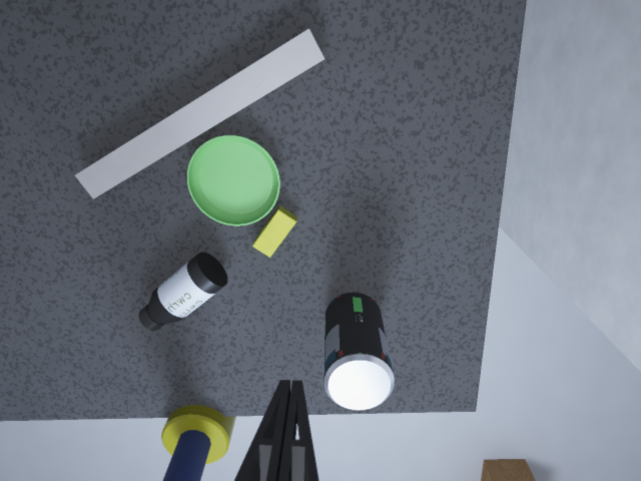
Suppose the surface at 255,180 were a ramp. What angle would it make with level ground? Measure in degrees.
0
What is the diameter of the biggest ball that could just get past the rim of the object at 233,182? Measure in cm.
9
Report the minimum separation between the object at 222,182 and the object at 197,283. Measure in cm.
4
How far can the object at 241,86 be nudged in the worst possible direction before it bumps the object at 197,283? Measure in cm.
10
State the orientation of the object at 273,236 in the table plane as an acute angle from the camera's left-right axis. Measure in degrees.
54
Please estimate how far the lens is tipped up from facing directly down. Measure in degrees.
23
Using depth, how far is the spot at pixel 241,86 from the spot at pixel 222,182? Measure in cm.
10
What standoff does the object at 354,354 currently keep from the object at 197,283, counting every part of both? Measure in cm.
12
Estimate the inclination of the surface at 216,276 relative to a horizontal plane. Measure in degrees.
90
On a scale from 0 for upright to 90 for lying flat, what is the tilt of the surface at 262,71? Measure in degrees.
90
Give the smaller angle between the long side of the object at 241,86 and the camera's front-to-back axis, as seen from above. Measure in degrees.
59
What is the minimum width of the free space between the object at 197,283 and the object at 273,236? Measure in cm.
5
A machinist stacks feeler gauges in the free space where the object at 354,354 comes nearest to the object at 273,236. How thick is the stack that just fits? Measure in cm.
9
